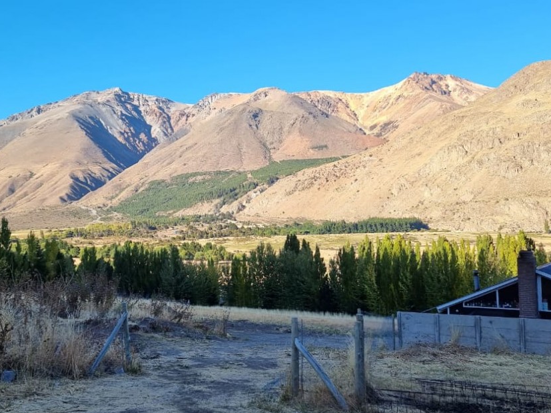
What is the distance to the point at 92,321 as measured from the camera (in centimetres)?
1549

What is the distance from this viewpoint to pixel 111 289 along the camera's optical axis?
21232 millimetres

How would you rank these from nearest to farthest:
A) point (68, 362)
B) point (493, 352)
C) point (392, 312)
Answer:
point (68, 362), point (493, 352), point (392, 312)

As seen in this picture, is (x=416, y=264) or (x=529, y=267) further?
(x=416, y=264)

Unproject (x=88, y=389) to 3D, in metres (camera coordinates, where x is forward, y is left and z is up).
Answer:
(9.01, 3.23, -3.18)

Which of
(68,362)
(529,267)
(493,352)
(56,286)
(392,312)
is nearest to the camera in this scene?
(68,362)

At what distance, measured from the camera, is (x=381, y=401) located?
917 cm

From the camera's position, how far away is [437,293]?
150ft

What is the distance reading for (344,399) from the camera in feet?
28.9

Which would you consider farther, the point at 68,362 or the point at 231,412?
the point at 68,362

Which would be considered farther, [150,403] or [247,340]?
[247,340]

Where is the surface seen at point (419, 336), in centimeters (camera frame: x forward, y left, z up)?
(2401, -628, -575)

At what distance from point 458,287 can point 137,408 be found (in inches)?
1679

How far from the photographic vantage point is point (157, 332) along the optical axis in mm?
19207

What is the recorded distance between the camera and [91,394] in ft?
28.4

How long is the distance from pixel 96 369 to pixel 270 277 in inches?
1778

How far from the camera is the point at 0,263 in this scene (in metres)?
33.2

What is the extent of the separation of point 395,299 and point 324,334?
18994mm

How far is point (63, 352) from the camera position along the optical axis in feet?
32.3

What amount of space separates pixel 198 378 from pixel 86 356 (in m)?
2.46

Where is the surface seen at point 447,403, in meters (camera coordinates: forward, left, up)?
(9.59, -3.01, -3.47)

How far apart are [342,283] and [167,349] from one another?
128 ft

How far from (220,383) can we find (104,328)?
17.8 feet
